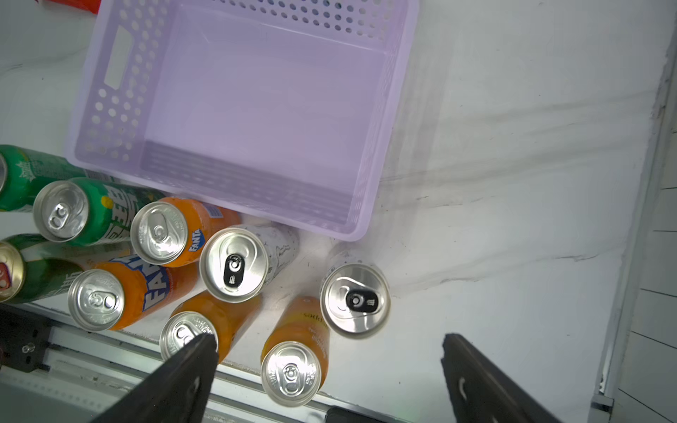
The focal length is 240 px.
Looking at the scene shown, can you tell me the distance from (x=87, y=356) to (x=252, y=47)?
18.48 inches

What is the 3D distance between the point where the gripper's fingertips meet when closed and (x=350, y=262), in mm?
92

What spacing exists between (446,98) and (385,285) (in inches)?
10.74

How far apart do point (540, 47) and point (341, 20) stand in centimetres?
27.8

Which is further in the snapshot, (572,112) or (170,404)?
(572,112)

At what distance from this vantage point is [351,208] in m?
0.322

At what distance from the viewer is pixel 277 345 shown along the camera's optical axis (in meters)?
0.211

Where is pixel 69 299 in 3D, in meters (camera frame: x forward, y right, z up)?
(0.219, -0.241, -0.076)

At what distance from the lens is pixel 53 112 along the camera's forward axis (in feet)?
1.127

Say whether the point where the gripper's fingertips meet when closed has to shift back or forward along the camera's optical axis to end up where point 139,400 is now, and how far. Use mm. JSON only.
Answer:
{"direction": "back", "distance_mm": 32}

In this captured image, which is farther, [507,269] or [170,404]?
[507,269]

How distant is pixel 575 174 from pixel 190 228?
47.6cm

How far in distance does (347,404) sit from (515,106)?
44.1 cm

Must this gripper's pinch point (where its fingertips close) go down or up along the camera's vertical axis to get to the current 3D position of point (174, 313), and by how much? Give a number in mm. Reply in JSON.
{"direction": "down", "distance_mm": 37}

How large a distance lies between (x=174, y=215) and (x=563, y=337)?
1.599 feet

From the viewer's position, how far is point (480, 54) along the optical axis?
32.8 cm

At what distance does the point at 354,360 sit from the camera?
0.320 meters

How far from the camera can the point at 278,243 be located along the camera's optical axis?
0.215 metres

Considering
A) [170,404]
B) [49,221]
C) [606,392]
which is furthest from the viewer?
[606,392]

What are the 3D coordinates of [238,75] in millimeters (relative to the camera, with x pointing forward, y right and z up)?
(336, -130, 179)

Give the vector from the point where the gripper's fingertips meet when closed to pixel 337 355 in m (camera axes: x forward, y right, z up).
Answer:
(0.226, 0.009, -0.132)

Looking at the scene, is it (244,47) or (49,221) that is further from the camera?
(244,47)

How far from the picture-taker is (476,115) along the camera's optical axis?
32.5 cm

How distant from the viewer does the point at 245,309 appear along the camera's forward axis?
0.269m

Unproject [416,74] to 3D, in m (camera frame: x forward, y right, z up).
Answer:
(0.330, 0.120, 0.177)

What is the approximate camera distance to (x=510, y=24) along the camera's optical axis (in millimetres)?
328

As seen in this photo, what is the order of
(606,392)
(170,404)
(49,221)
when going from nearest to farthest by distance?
(170,404), (49,221), (606,392)
